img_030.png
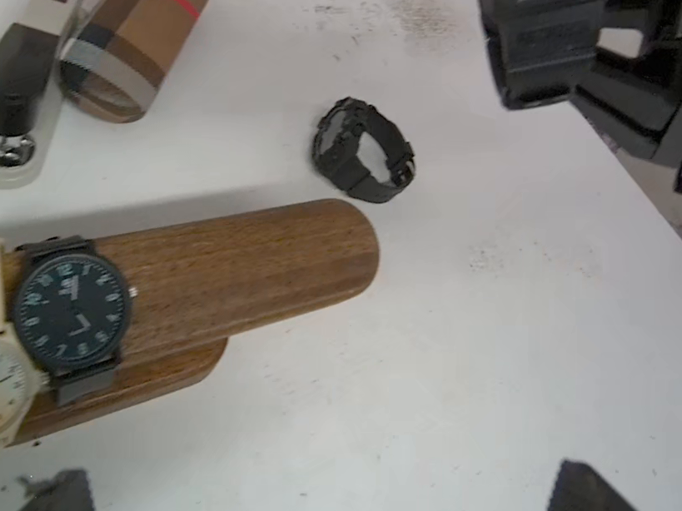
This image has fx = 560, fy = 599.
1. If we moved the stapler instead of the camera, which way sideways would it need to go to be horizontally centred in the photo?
right
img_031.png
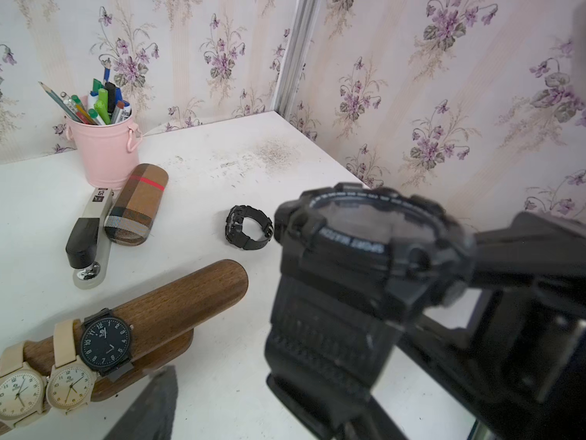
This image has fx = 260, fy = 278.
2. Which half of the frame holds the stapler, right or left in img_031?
left
